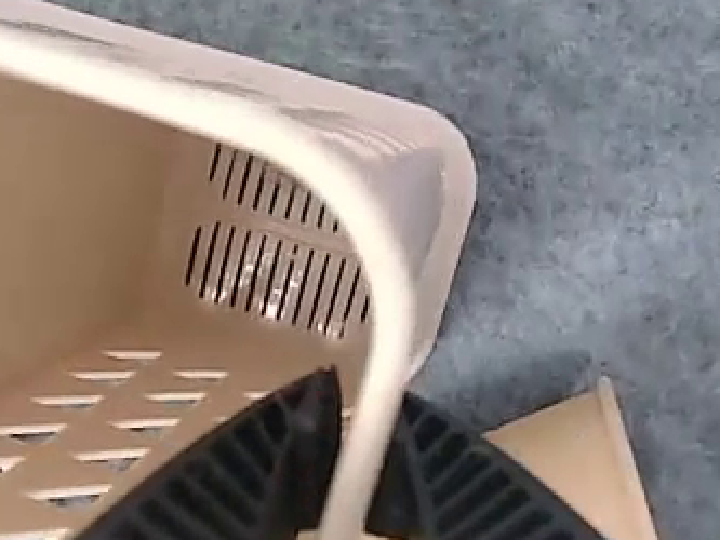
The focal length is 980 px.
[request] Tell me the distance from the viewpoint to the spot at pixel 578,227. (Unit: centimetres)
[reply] 24.9 centimetres.
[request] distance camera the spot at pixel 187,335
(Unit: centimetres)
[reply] 24.3 centimetres.
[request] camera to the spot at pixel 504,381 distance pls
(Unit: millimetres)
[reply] 254 millimetres.
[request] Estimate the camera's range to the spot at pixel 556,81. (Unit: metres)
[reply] 0.246 metres.
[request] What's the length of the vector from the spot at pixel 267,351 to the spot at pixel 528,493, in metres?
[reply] 0.140 metres.
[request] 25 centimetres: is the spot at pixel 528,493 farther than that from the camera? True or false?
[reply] False.
